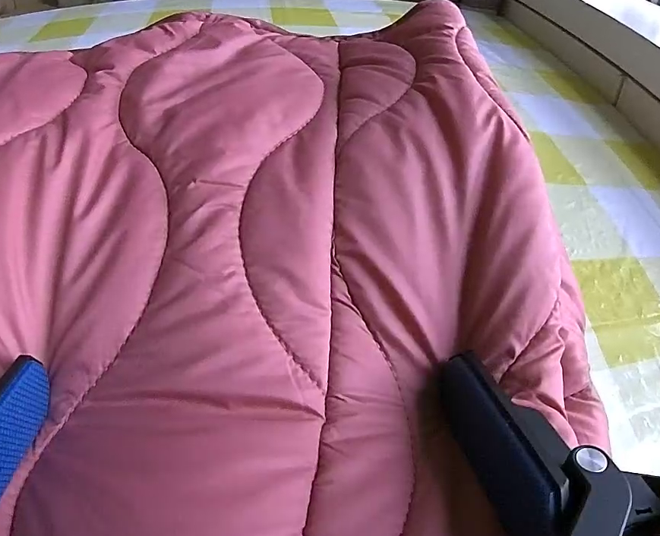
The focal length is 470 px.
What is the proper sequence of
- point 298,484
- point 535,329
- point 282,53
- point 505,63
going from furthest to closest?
point 505,63 > point 282,53 > point 535,329 > point 298,484

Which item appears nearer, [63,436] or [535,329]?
[63,436]

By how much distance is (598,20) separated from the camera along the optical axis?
34.2 cm

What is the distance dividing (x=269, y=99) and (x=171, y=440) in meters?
0.11

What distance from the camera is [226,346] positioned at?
10.1cm

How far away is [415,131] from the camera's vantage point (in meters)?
0.14

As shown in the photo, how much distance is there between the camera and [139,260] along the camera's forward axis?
0.368ft

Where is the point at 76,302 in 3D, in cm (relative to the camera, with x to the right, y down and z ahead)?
(-6.4, 1.0, 10.7)

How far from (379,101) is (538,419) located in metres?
0.11

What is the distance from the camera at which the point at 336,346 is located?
0.345ft

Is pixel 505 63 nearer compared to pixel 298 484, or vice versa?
pixel 298 484

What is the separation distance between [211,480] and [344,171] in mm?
87

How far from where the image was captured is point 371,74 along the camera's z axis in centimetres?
15.8

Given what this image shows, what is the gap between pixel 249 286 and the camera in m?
0.11

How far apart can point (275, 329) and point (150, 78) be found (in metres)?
0.11

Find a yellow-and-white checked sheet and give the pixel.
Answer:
(647, 263)

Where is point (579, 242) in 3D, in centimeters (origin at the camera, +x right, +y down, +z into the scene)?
(12.7, -1.0, 21.3)

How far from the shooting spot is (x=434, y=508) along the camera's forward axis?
0.284 feet
